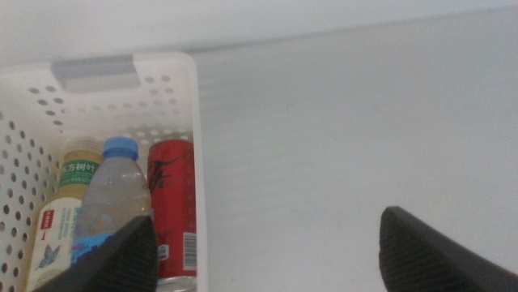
- What advance is still needed to bring the fingertips level with the red cola can at (172,206) in m? Reply in plain English.
- 0.194 m or so.
- Using the camera on the wrist, should the hand be nudged up or down to point right at the dustbin at (121,73)? Reply in plain English.
- Move up in the image.
- Is the yellow-liquid bottle at (68,202) inside 0.2 m of the manipulator's finger tips?
- No
- Looking at the image, is the red cola can at (172,206) situated on the gripper's left or right? Reply in plain English.
- I'm going with left.
